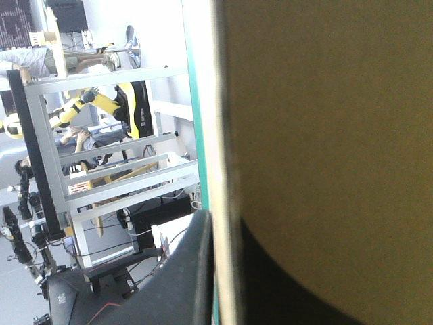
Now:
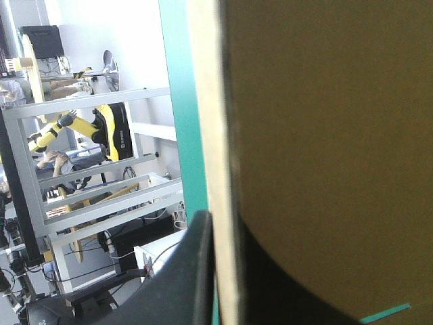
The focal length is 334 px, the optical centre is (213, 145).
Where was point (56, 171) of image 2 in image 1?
[78, 147]
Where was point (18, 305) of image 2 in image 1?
[40, 277]
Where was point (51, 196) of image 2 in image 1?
[73, 171]
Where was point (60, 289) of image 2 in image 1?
[80, 263]
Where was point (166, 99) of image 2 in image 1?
[186, 78]
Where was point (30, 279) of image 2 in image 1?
[51, 253]
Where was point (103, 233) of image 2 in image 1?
[122, 210]
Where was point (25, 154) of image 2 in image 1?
[46, 130]
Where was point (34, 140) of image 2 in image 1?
[57, 115]
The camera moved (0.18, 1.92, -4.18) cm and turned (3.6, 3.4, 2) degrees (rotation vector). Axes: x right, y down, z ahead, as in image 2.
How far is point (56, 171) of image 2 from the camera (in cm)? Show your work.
Match in image 1: (78, 147)
Lens distortion: small
Corrected for the turn = (78, 147) rotated by (-3.6, -3.4, -2) degrees = (54, 174)
Disparity in y = 174 − 171 = 3 px, too small to triangulate
Depth ≈ 335.3 cm
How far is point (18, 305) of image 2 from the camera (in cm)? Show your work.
Match in image 1: (40, 277)
Lens distortion: small
Corrected for the turn = (40, 277) rotated by (-3.6, -3.4, -2) degrees = (14, 314)
Disparity in y = 314 − 305 = 9 px, too small to triangulate
Depth ≈ 170.8 cm
